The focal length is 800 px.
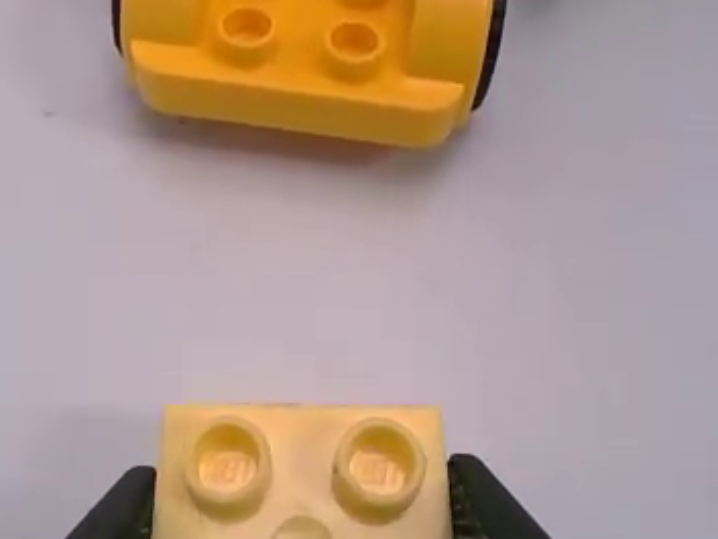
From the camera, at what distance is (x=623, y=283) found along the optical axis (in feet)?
0.420

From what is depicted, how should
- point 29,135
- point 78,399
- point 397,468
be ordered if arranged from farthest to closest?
point 29,135 → point 78,399 → point 397,468

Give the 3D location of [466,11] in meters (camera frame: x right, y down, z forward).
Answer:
(0.016, -0.037, 0.114)

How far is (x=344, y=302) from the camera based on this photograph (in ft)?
0.396

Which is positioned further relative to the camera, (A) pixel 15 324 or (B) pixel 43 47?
(B) pixel 43 47

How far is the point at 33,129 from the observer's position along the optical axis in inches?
5.10

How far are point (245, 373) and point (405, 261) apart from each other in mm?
31

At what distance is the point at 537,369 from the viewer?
0.119 metres

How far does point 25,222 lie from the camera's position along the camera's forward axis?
0.121m

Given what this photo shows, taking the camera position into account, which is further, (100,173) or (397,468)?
(100,173)

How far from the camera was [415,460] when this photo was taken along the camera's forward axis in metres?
0.087

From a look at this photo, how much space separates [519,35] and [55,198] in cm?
9.1

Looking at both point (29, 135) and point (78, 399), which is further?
point (29, 135)

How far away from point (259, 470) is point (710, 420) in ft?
0.228

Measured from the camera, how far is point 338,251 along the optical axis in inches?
4.92

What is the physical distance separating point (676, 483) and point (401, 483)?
1.84 inches

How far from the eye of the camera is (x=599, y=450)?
11.4 cm

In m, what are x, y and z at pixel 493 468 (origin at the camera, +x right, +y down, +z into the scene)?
(0.018, 0.027, 0.111)

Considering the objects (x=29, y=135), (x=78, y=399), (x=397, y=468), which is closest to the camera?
(x=397, y=468)

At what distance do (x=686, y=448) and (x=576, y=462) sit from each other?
0.053ft

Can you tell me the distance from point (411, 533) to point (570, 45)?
10.4 centimetres

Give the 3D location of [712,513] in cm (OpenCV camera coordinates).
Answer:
(4.7, 3.3, 11.2)

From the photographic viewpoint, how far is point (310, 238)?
0.125 m
